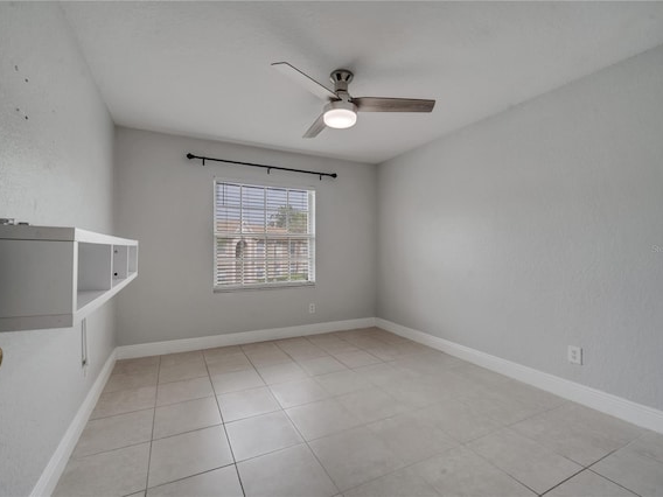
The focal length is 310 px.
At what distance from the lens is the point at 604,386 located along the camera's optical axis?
2304mm

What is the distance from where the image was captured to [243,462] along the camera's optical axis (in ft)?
5.58

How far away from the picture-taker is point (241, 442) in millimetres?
1870

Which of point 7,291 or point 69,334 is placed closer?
point 7,291

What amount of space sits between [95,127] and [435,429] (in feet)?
10.7

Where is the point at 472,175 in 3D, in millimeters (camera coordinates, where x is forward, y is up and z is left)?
(3261, 750, -1435)

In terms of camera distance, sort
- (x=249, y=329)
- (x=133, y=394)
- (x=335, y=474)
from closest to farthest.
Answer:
(x=335, y=474) < (x=133, y=394) < (x=249, y=329)

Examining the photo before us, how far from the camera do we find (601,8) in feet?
5.72

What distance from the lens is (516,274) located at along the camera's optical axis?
9.36 feet

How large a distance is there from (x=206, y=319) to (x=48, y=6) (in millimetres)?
2894

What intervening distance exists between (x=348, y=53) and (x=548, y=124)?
1.76 meters

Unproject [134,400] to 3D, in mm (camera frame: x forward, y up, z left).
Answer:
(2329, -1161, 1504)

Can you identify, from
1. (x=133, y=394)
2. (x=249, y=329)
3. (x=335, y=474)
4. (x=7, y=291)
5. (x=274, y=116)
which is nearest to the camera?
(x=7, y=291)

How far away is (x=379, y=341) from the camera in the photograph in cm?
393

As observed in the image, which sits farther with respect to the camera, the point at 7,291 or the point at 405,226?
the point at 405,226

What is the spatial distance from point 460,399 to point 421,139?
2720 millimetres

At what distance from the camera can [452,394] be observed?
2.53 m

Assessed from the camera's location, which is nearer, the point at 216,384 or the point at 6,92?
the point at 6,92

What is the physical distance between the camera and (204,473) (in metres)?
1.61

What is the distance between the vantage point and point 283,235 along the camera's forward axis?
13.3 feet

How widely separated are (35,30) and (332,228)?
339 centimetres

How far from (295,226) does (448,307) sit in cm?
211

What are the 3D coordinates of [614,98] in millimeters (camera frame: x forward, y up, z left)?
(2251, 1045, -1964)
